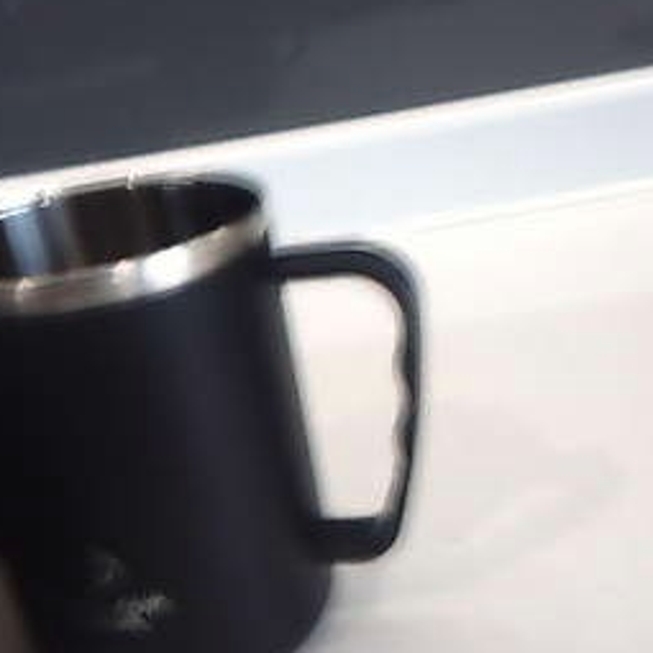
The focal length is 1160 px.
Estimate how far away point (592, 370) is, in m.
0.42
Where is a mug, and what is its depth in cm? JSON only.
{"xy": [101, 323], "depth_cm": 23.9}
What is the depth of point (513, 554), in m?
0.32
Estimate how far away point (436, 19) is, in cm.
57.3
